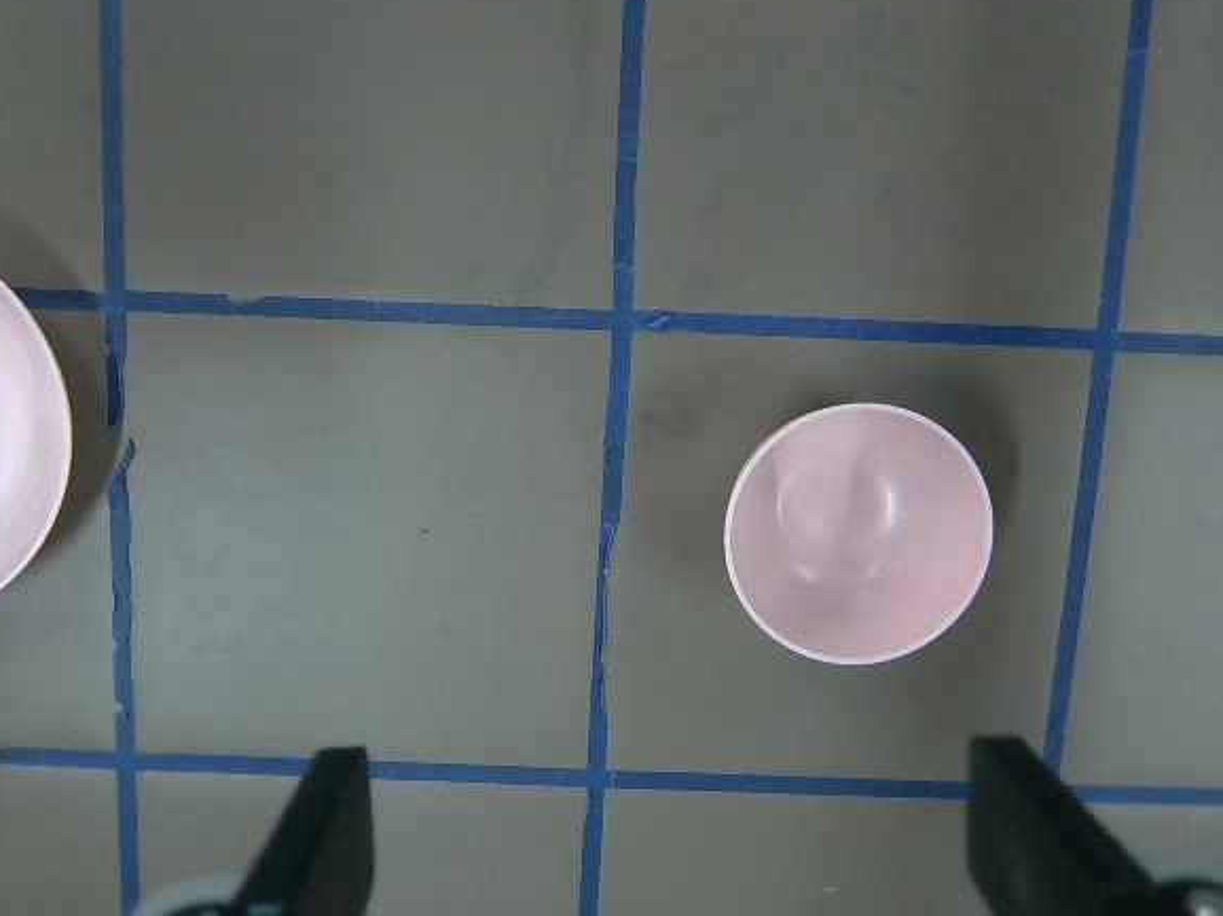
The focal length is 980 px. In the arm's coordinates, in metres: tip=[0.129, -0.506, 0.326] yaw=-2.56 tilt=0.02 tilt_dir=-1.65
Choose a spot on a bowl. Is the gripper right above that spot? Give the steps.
Bowl: at (862, 523)
Spot straight below the gripper: (610, 471)
Offset right in the picture ≈ 0.126 m
Offset up in the picture ≈ -0.030 m
Picture right, in the arm's axes = (cos(yaw), sin(yaw)) = (cos(-2.56), sin(-2.56)) = (-0.836, -0.549)
Picture up, in the arm's axes = (-sin(yaw), cos(yaw)) = (0.549, -0.836)
Move = offset right × picture right + offset up × picture up = 0.126 × (-0.836, -0.549) + (-0.030) × (0.549, -0.836) = (-0.122, -0.044) m
Goal = tip + move = (0.129, -0.506) + (-0.122, -0.044) = (0.007, -0.550) m
Distance to move = √((-0.122)² + (-0.044)²) = 0.130 m
Lined up (within 0.02 m)? 0.130 ≥ 0.02, so no
